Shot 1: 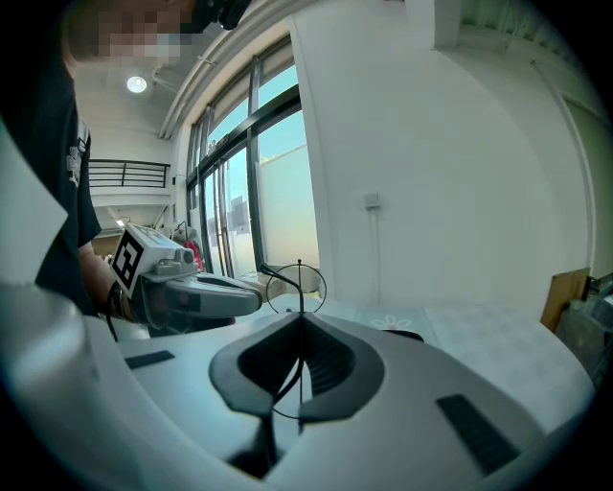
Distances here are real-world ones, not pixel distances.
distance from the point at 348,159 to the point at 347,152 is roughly 4.5 cm
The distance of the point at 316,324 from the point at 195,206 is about 360.6 cm.
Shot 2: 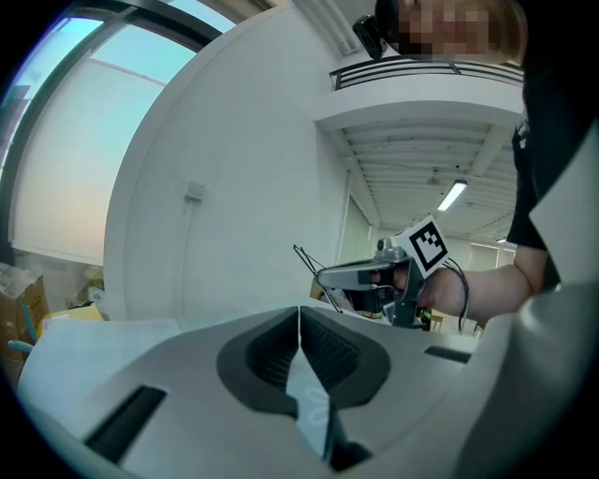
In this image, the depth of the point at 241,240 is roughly 81.7 cm.
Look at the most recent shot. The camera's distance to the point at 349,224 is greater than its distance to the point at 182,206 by 220.5 cm.
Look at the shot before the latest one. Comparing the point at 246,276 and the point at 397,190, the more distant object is the point at 246,276.
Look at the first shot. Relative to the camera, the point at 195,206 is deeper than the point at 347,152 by 189.2 cm.
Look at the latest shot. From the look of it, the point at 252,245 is 89.1 cm from the camera.
